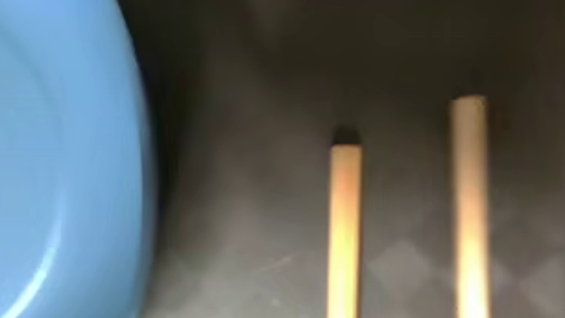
What is the true 3D distance from the surface at 497,119 to the surface at 253,281 (centimetres)?
Answer: They're about 7.2 centimetres apart.
Measure the surface at 438,158 to the surface at 76,65, straight line. Use centimetres.
Answer: Around 9.7 centimetres.
Tell me how far it is between the surface at 242,32 and the surface at 521,21. Use centimetres.
Answer: 6.6 centimetres or so.
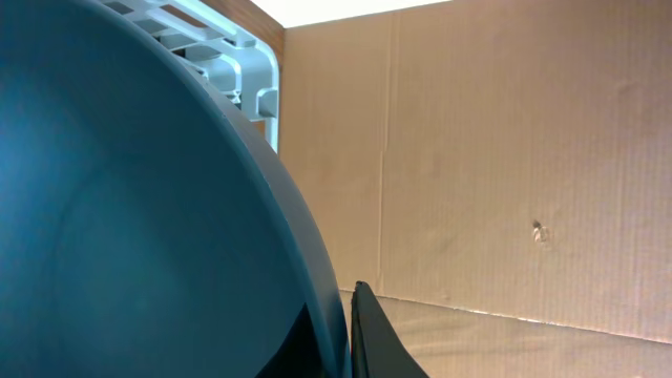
What is the true 3D distance from the surface at 589,45 to the surface at 194,251 (centimetres)?
Answer: They're about 47.0 centimetres apart.
Measure the surface at 562,25 to the surface at 259,24, straight line. Use centimetres.
Answer: Around 39.0 centimetres.
Tell me how far it is between the surface at 465,195 and the surface at 596,256. Use centimetres.
Answer: 15.5 centimetres or so.
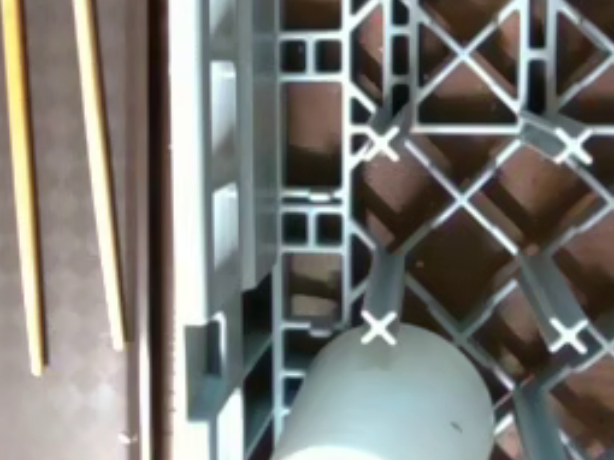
What is the true 3D distance from the surface at 350,215 to the surface at 107,85 (centimetres)?
Answer: They're about 11.5 centimetres apart.
Measure the surface at 405,102 to the surface at 595,345, straight line. Use centimetres.
Answer: Around 11.6 centimetres.
Tell me how far it is between the surface at 263,213 and the surface at 150,319. Use centimetres.
Answer: 8.2 centimetres or so.
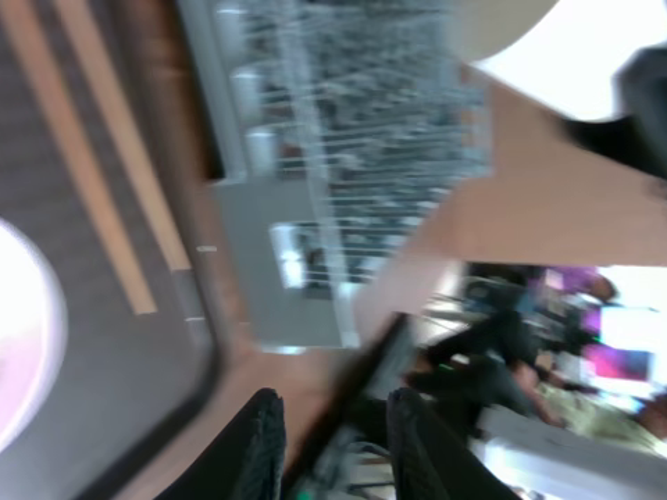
What is the true 3D distance from the surface at 125,345 to the surface at 139,170 (centimetres)?
Answer: They're about 11.7 centimetres apart.
Measure the surface at 318,270 to the surface at 138,252, straight line. Use centimetres.
Answer: Around 13.0 centimetres.
Tell me how far it is between the surface at 71,372 and the surface at 370,209. Use centimetres.
Answer: 35.2 centimetres or so.
